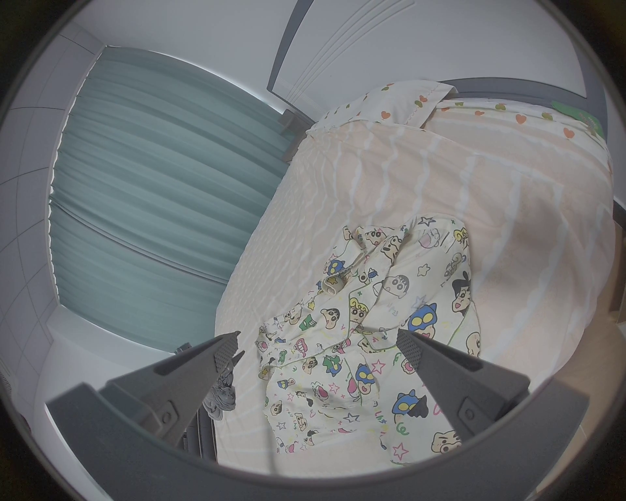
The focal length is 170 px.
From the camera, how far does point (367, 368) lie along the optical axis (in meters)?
0.232

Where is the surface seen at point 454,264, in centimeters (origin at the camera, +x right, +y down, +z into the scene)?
(19.7, 1.9, 18.9)

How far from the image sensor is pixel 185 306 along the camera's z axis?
167.2 cm

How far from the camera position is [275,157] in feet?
4.658

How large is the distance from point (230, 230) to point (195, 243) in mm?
371

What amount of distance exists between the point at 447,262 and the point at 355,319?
0.174 m

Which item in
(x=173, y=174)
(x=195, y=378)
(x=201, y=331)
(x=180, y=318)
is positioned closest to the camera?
(x=195, y=378)

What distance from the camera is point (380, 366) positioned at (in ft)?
0.709

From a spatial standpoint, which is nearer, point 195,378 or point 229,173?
point 195,378

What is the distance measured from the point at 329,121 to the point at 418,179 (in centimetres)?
55.8

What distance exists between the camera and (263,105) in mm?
1143

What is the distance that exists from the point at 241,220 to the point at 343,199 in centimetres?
135.1

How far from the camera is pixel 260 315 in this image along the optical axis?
2.108 feet

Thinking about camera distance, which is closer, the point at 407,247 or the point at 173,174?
the point at 407,247

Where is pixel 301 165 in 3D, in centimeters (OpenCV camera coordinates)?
(-4.5, -36.4, 67.3)

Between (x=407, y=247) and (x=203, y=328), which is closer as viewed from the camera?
(x=407, y=247)

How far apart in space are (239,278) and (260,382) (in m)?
0.822

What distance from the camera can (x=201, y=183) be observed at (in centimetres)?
123.8

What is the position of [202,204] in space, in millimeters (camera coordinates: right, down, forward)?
(-988, -410, 1318)

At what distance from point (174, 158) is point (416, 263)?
1735 millimetres

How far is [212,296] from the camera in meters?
1.754

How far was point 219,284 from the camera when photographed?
1705 millimetres

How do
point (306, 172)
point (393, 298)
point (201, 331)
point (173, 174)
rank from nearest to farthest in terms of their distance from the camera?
point (393, 298) → point (306, 172) → point (173, 174) → point (201, 331)
